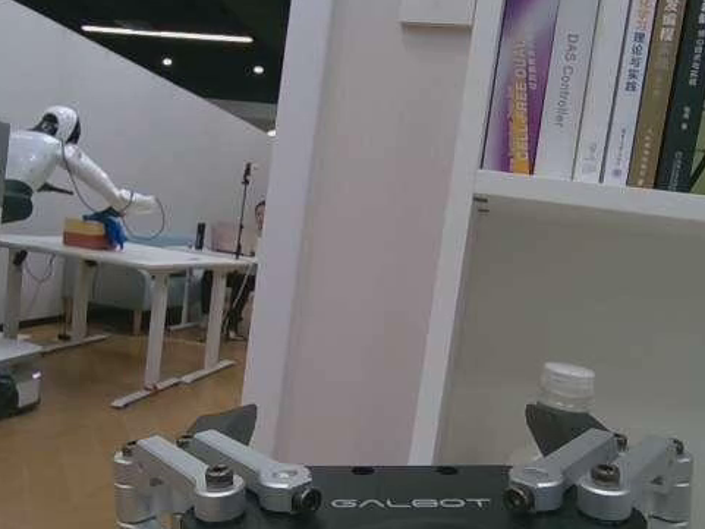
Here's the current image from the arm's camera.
Q: which one closer to camera, pixel (x=361, y=57) or pixel (x=208, y=356)? Tell me briefly.
A: Should be pixel (x=361, y=57).
Q: How far does pixel (x=40, y=40) lie from the point of view of this shot, in m? Answer in a sentence.
A: It's about 3.95 m away.
Q: Give me the direct distance from pixel (x=399, y=47) to pixel (x=40, y=40). Use m. Tell me briefly.
A: Just about 4.11 m.
Q: Camera distance of pixel (x=112, y=170), in m? Answer in a sentence.
A: It's 4.60 m away.
Q: Can you tell how far pixel (x=399, y=47) is from the camera, in m? Tell me briefly.
A: Maybe 0.69 m.
Q: depth of pixel (x=147, y=210)
Use m. Tell me briefly.
A: Roughly 2.95 m.
